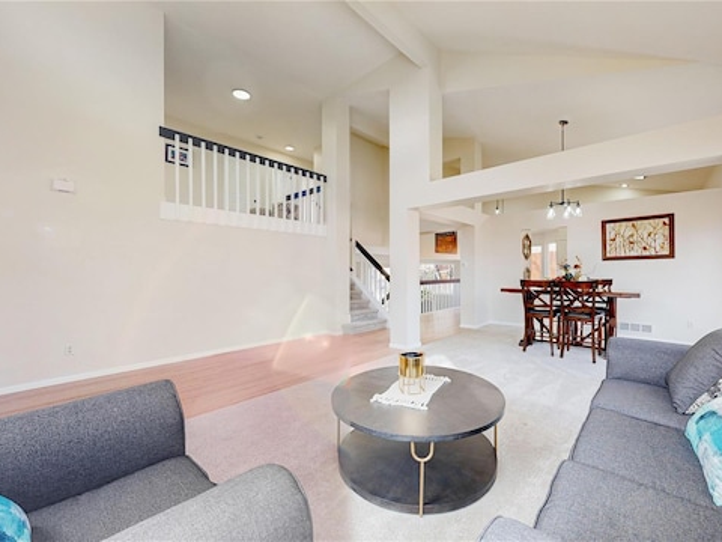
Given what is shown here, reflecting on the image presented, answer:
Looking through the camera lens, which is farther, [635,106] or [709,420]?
[635,106]

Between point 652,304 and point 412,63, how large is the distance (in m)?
5.06

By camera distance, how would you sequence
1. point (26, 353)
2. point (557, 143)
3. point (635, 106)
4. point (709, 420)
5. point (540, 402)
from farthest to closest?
point (557, 143), point (635, 106), point (26, 353), point (540, 402), point (709, 420)

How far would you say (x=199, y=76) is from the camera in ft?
18.1

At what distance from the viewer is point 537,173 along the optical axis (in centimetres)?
341

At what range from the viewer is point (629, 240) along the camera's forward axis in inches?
203

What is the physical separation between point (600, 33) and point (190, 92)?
5806 mm

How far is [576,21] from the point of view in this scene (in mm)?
3050

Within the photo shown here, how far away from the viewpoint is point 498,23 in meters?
3.55

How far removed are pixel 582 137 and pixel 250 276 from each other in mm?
5666

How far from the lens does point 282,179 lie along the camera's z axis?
5529mm

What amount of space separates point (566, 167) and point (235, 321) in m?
4.32

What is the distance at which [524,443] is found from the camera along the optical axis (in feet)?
6.52

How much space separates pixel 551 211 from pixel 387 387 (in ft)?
15.2

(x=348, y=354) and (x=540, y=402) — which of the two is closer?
(x=540, y=402)

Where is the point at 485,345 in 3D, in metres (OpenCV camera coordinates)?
(1.75, 1.03, 4.64)

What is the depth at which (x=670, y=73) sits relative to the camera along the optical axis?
10.9 ft

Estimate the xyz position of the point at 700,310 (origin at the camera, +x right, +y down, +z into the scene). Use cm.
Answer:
(491, 58, 448)

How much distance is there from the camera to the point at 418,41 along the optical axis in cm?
429

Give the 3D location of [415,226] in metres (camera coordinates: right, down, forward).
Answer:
(0.80, -0.61, 4.78)

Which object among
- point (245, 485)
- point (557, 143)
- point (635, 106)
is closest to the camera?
point (245, 485)

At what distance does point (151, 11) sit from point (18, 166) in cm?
222

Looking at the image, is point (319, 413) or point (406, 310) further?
point (406, 310)
